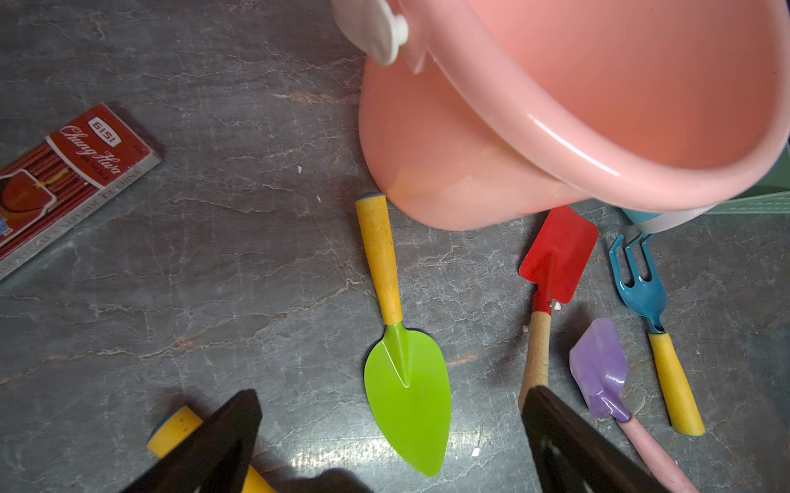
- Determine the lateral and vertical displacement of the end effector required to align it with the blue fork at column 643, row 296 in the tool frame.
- Right 29.5 cm, down 11.0 cm.
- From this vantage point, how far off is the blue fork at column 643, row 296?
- Approximately 32.5 cm.
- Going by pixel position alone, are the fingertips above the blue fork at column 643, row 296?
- No.
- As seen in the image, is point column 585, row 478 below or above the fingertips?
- Below.
